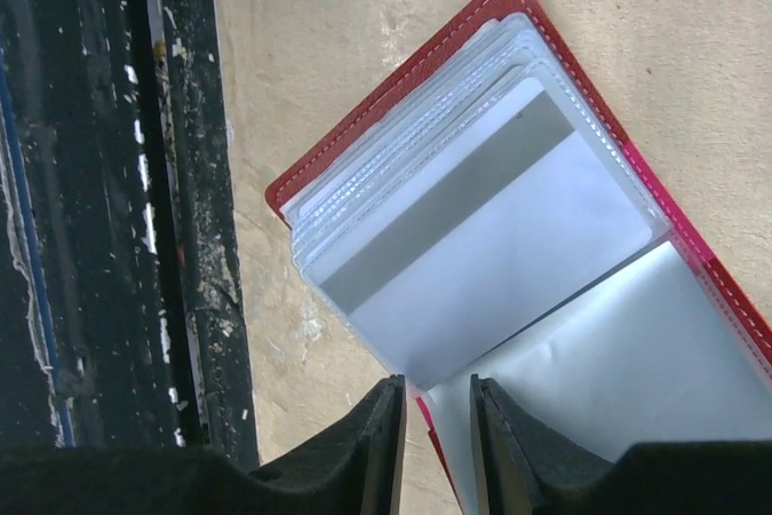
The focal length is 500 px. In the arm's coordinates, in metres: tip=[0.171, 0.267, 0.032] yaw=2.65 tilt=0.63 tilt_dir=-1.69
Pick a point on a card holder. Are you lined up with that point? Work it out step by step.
Card holder: pixel (504, 254)
Spot straight below the gripper: (446, 388)
Gap right in the picture: about 0.018 m
Gap up in the picture: about 0.044 m
Picture right, in the arm's axes = (cos(yaw), sin(yaw)) = (cos(2.65), sin(2.65)) = (-0.882, 0.472)
Picture up, in the arm's axes = (-sin(yaw), cos(yaw)) = (-0.472, -0.882)
Move = gap right * picture right + gap up * picture up = 0.018 * (-0.882, 0.472) + 0.044 * (-0.472, -0.882) = (-0.037, -0.030) m
Target = tip + move = (0.171, 0.267) + (-0.037, -0.030) = (0.134, 0.237) m
Length of the move = sqrt((-0.037)^2 + (-0.030)^2) = 0.048 m
Lined up (within 0.02 m)? 0.048 >= 0.02, so no
